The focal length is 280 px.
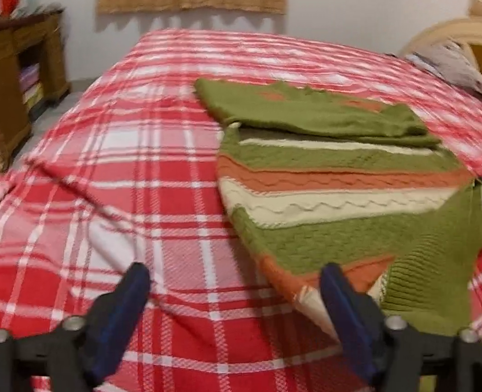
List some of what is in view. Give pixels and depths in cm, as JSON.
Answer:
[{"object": "bed", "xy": [130, 201], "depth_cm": 22.5}]

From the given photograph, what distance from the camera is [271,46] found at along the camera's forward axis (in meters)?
0.983

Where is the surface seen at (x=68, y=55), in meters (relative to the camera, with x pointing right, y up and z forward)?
(-1.448, 1.193, 1.834)

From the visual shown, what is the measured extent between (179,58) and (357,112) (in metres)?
0.489

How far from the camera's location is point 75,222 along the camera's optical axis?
0.204 metres

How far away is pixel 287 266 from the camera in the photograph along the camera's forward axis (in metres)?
0.204

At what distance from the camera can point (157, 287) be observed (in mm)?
176

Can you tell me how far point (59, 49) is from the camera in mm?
1628

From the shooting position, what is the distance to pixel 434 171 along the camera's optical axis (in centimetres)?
33.4

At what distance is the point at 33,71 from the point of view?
1.375 meters

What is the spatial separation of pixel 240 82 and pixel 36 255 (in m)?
0.501

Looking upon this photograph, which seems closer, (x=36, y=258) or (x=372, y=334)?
(x=372, y=334)

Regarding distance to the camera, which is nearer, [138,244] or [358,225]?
[138,244]

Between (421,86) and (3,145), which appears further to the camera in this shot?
(3,145)

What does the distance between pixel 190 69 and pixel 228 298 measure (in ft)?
1.804

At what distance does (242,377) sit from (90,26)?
2.502 m

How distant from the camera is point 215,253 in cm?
20.7

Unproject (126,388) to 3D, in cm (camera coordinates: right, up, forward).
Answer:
(-6.3, -10.7, 12.1)
